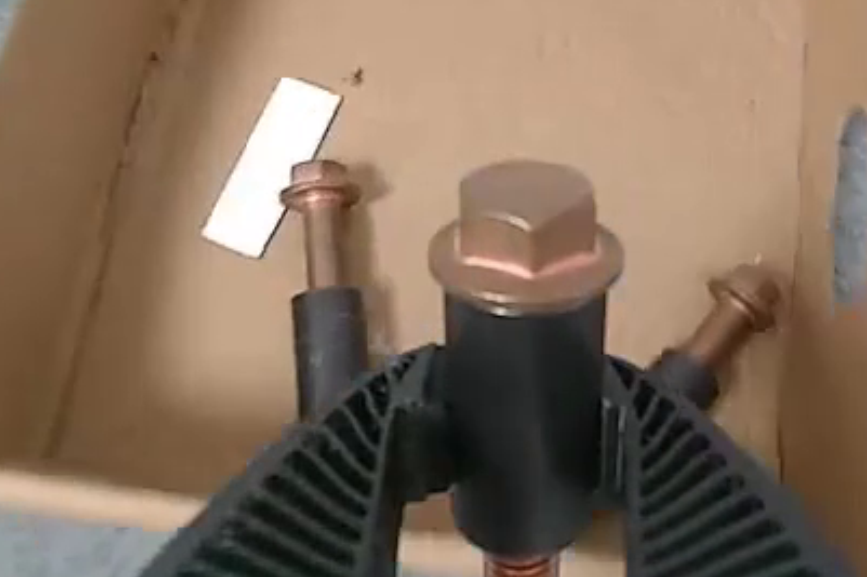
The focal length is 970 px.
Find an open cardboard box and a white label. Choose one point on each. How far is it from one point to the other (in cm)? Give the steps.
Open cardboard box: pixel (844, 195), depth ≈ 27.9 cm
White label: pixel (273, 195), depth ≈ 26.4 cm
Gap in the image plane ≈ 15.9 cm
Depth gap = 27.9 − 26.4 = 1.5 cm
Straight-line distance = √(gap in the image plane² + depth gap²) = √(15.9² + 1.5²) = 16.0 cm
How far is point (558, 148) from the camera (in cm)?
27.5
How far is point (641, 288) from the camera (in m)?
0.262
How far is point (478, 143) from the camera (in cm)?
27.4
